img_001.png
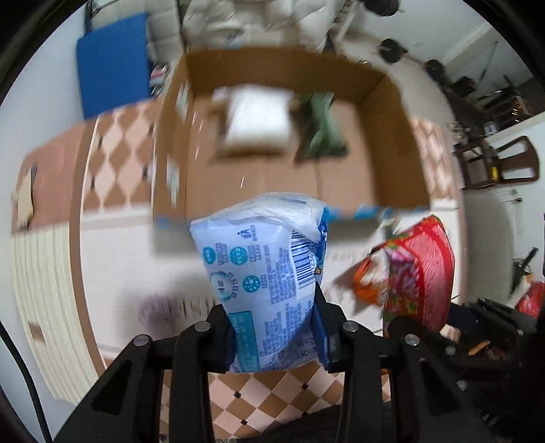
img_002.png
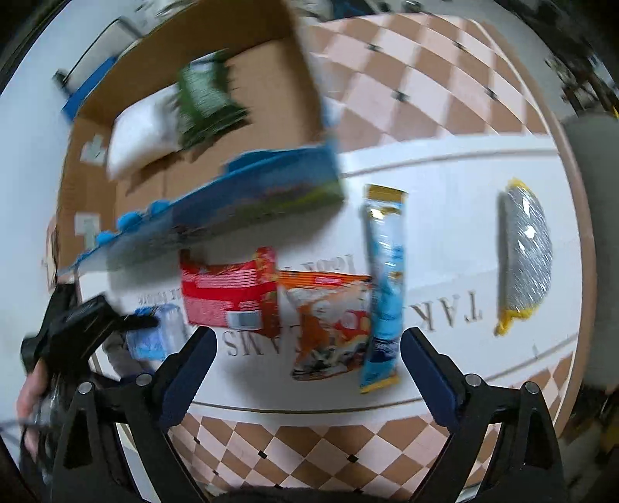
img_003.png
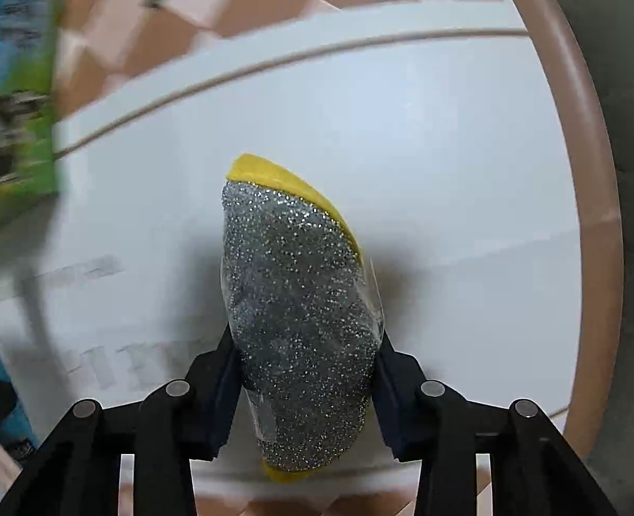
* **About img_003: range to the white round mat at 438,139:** 5.1 inches
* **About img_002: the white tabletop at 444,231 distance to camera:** 7.4 inches
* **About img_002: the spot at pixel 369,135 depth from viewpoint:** 7.8 inches
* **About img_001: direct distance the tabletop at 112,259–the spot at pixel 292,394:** 14.6 inches
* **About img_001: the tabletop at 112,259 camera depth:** 9.9 inches
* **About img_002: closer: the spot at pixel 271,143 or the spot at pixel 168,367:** The spot at pixel 168,367
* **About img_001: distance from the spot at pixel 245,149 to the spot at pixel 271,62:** 6.2 inches
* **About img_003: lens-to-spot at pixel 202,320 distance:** 6.0 inches
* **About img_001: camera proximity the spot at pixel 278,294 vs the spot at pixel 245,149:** The spot at pixel 278,294
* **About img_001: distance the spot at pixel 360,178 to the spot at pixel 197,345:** 13.1 inches
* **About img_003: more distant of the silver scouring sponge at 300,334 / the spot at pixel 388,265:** The spot at pixel 388,265
